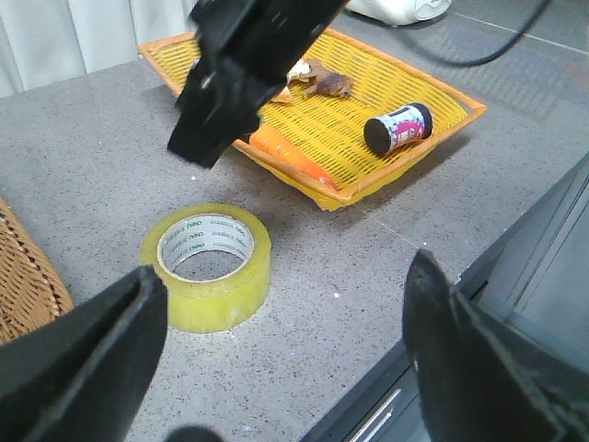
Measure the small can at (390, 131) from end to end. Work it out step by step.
True size ≈ 8.9 cm
Endpoints: (365, 141), (432, 116)
Size in the image = √((432 − 365)² + (141 − 116)²) = 72 px
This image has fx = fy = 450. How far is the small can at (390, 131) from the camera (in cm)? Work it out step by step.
Depth = focal length × true size ÷ size in the image = 450 × 8.9 ÷ 72 = 55.6 cm
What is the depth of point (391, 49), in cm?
85.4
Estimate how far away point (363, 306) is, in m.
0.407
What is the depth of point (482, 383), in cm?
8.1
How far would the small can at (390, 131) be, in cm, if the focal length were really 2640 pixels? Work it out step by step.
Depth = focal length × true size ÷ size in the image = 2640 × 8.9 ÷ 72 = 326.3 cm
